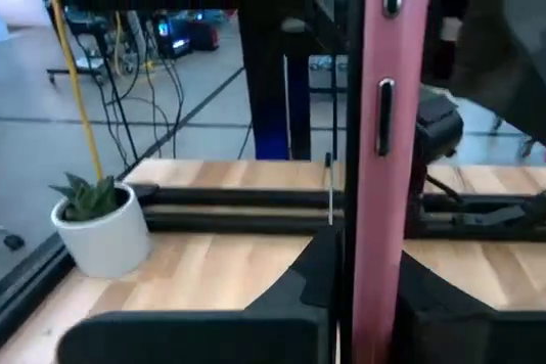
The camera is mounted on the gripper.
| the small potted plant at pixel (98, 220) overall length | 110 millimetres. |
